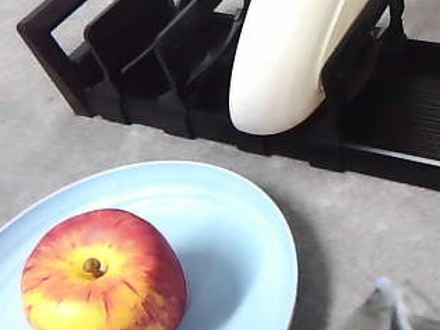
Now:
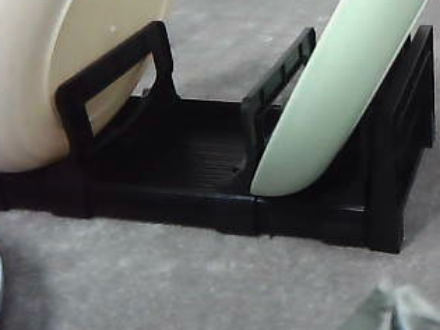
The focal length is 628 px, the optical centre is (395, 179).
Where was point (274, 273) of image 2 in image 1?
out of view
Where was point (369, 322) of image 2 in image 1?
on the gripper
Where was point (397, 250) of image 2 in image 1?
out of view
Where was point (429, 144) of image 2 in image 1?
out of view
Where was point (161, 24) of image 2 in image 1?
out of view
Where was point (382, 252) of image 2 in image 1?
out of view
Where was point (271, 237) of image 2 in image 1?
out of view
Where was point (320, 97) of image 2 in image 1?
out of view
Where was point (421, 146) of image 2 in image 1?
out of view
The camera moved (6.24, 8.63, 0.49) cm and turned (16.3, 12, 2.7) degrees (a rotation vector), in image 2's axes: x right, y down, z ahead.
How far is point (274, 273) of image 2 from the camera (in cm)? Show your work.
In image 1: out of view, so can't triangulate
Depth ≈ 31.8 cm
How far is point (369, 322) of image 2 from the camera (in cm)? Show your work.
In image 1: it moves with the camera, so can't triangulate
Depth ≈ 11.0 cm
